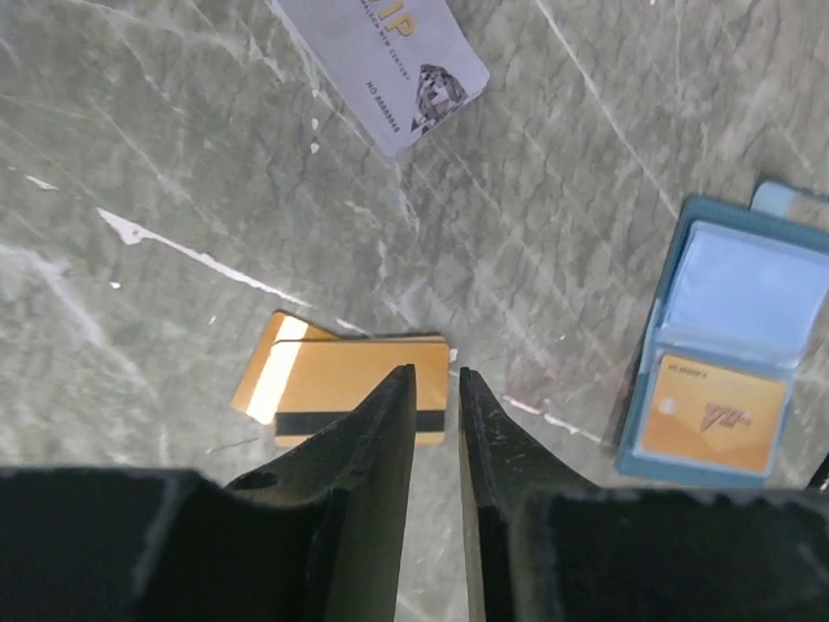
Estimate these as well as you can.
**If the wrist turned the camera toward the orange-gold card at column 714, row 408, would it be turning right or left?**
right

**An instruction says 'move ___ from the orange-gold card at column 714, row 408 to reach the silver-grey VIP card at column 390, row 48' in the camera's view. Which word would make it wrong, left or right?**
right

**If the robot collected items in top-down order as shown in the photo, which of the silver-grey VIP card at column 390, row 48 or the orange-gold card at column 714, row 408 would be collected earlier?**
the silver-grey VIP card

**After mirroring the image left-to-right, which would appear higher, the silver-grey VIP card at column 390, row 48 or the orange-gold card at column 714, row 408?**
the silver-grey VIP card

